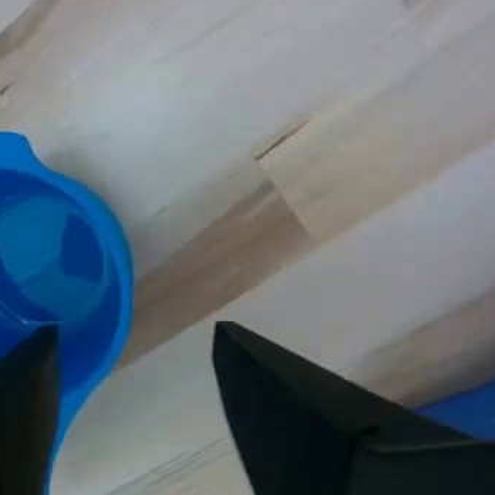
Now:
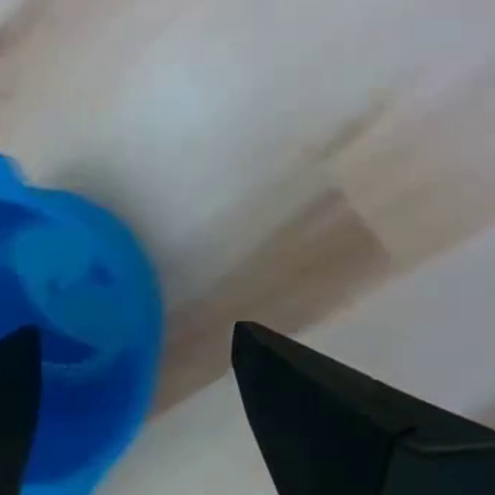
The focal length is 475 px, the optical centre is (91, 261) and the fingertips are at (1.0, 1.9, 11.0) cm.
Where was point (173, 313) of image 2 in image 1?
[141, 278]
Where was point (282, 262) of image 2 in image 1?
[226, 238]
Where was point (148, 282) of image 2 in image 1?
[124, 252]
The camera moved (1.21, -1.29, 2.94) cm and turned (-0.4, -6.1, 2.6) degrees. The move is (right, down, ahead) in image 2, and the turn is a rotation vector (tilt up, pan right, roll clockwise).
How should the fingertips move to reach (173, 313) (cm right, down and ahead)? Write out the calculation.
Same point in image 1: (141, 278)
Lens distortion: small
Without the rotation = (141, 278) rotated by (0.4, 6.1, -2.6) degrees = (194, 271)
Disparity in y = 271 - 313 = -42 px
Pixels from centre = 271 - 261 = 10 px
Depth = (focal length * move down - pixels from centre * move ahead) / disparity = (475 * (-1.29) - 10 * 2.94) / (-42) = (-612.75 - 29.4) / (-42) = -642.15 / (-42) = 15.3 cm
Right of the camera = (x - centre x) * depth / focal length = (173 - 91) * 15.3 / 475 = 2.6 cm
Down from the camera = (y - centre y) * depth / focal length = (313 - 261) * 15.3 / 475 = 1.7 cm
From the fingertips = (right, down, depth) - fingertips = (2.6, 1.7, 15.3) - (1.0, 1.9, 11.0) = (1.6, -0.2, 4.3) cm
Would closing now pinch that exact spot? no
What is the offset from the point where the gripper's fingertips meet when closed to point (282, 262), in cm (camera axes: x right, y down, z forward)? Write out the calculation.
Same point in image 1: (226, 238)
Lens distortion: small
Without the rotation = (226, 238) rotated by (0.4, 6.1, -2.6) degrees = (281, 226)
Disparity in y = 226 - 262 = -36 px
Pixels from centre = 226 - 261 = -35 px
Depth = (focal length * move down - pixels from centre * move ahead) / disparity = (475 * (-1.29) - (-35) * 2.94) / (-36) = (-612.75 - (-102.9)) / (-36) = -509.85 / (-36) = 14.2 cm
Right of the camera = (x - centre x) * depth / focal length = (282 - 91) * 14.2 / 475 = 5.7 cm
Down from the camera = (y - centre y) * depth / focal length = (262 - 261) * 14.2 / 475 = 0.0 cm
From the fingertips = (right, down, depth) - fingertips = (5.7, 0.0, 14.2) - (1.0, 1.9, 11.0) = (4.7, -1.9, 3.2) cm
Would closing now pinch that exact spot? no
